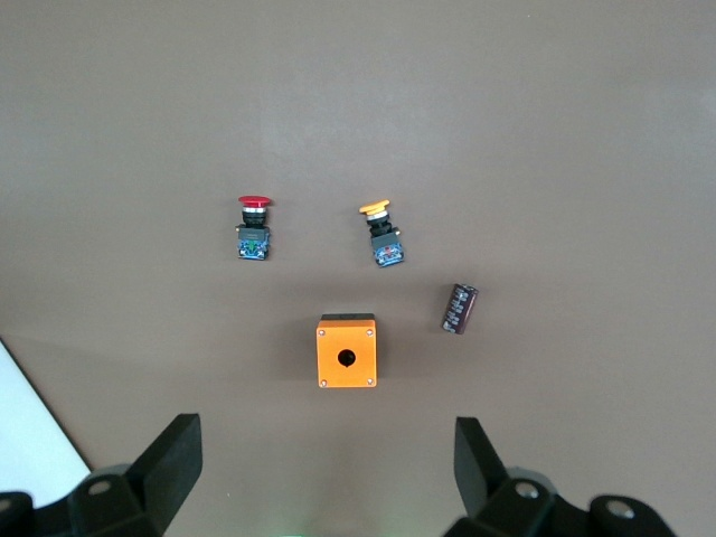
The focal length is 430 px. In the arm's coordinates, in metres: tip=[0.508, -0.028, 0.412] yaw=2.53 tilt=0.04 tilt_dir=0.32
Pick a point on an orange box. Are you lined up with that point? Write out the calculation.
Orange box: pixel (346, 351)
Going straight down, the gripper lands at: (356, 269)
Gap right in the image ~ -0.014 m
Gap up in the image ~ -0.100 m
Image right, in the arm's axes = (cos(yaw), sin(yaw)) = (cos(2.53), sin(2.53)) = (-0.819, 0.574)
Image up, in the arm's axes = (-sin(yaw), cos(yaw)) = (-0.574, -0.819)
Move = gap right * image right + gap up * image up = -0.014 * (-0.819, 0.574) + (-0.100) * (-0.574, -0.819) = (0.069, 0.074) m
Target = tip + move = (0.508, -0.028) + (0.069, 0.074) = (0.577, 0.046) m
Distance to move = sqrt(0.069**2 + 0.074**2) = 0.101 m
Lined up (within 0.02 m)? 0.101 >= 0.02, so no
